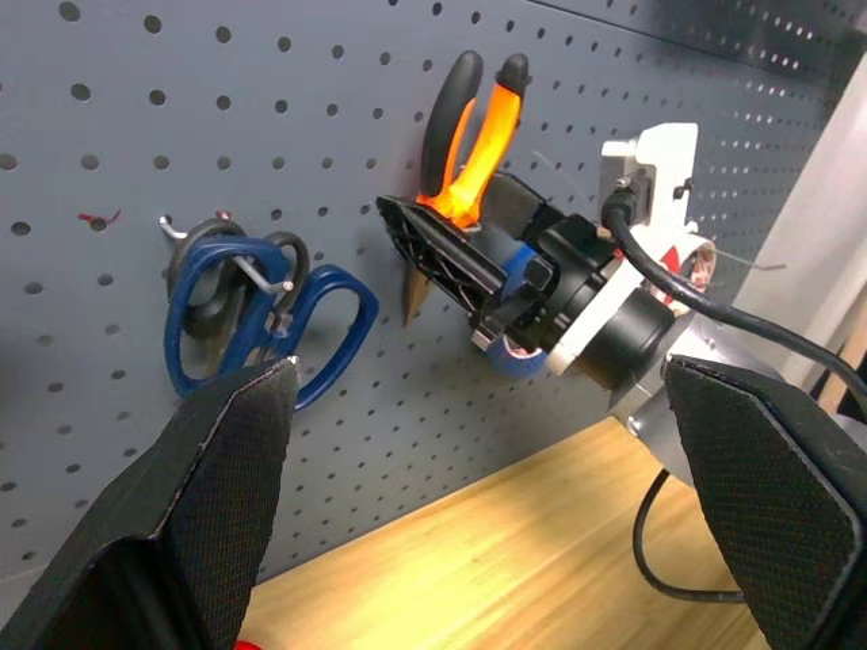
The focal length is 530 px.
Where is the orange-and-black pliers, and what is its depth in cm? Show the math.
Pixel: (455, 197)
Opposite edges: (429, 115), (507, 147)
Span in pixels = √((507 − 429)² + (147 − 115)²) = 84 px
Actual span ≈ 4.6 cm
Depth = focal length × actual span ÷ span in pixels = 530 × 4.6 ÷ 84 = 29.0 cm
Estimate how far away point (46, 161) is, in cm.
19.7
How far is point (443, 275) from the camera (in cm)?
27.4
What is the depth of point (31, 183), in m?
0.198
